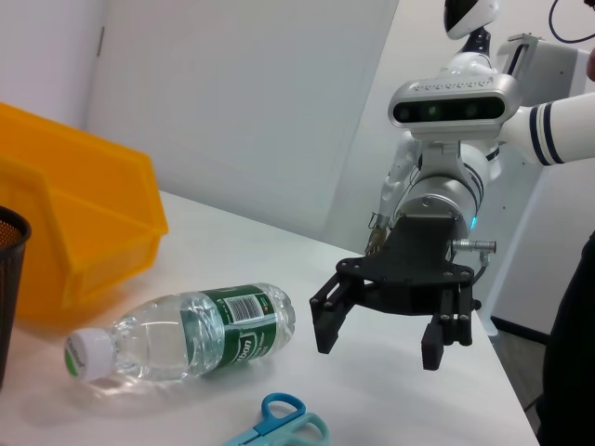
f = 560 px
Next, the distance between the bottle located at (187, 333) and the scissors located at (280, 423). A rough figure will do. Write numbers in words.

eighty-seven millimetres

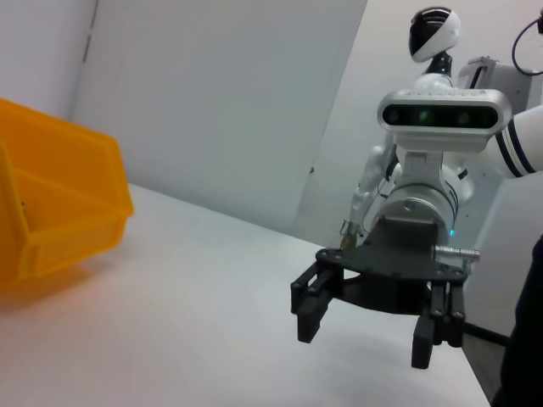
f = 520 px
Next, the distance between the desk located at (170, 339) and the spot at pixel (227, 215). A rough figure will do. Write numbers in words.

four hundred three millimetres

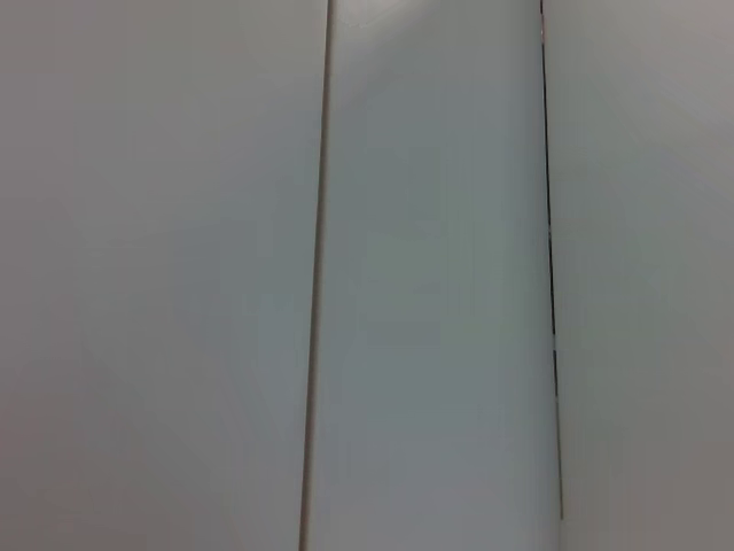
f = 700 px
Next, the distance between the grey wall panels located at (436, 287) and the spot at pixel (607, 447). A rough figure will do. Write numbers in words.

two hundred seventy-six millimetres

